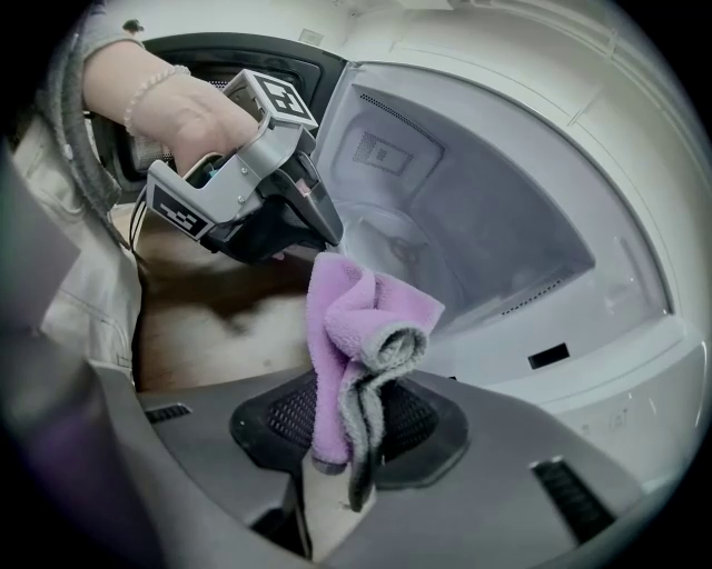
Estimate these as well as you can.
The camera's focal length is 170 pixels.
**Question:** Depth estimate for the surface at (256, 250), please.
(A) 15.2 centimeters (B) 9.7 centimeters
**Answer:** A

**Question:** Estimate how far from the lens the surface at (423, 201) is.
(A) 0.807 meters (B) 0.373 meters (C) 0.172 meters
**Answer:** B

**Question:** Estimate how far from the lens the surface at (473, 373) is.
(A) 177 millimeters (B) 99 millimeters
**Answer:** B

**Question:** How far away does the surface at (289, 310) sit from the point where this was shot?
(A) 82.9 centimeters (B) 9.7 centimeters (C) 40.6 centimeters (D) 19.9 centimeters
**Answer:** D

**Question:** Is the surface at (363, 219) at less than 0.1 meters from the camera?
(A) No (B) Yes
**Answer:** A

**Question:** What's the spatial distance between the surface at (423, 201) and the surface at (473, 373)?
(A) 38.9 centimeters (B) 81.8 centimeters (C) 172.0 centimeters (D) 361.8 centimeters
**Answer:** A

